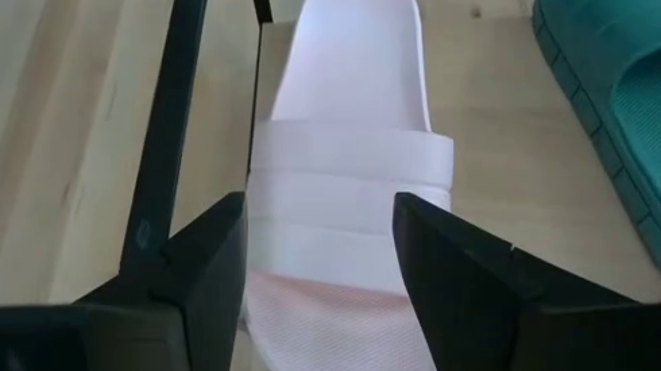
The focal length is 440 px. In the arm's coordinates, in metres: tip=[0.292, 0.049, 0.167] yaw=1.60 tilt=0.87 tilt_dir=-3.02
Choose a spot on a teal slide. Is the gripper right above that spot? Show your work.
Teal slide: at (629, 7)
Going straight down, the gripper lands at: (336, 278)
Offset right in the image ≈ 0.151 m
Offset up in the image ≈ 0.126 m
Image right, in the arm's axes = (cos(yaw), sin(yaw)) = (cos(1.60), sin(1.60)) = (-0.029, 1.000)
Image up, in the arm's axes = (-sin(yaw), cos(yaw)) = (-1.000, -0.029)
Move = offset right · image right + offset up · image up = 0.151 · (-0.029, 1.000) + 0.126 · (-1.000, -0.029) = (-0.130, 0.147) m
New position = tip + move = (0.292, 0.049) + (-0.130, 0.147) = (0.162, 0.196) m
Distance to move = √((-0.130)² + 0.147²) = 0.196 m
Lined up (within 0.02 m)? 0.196 ≥ 0.02, so no
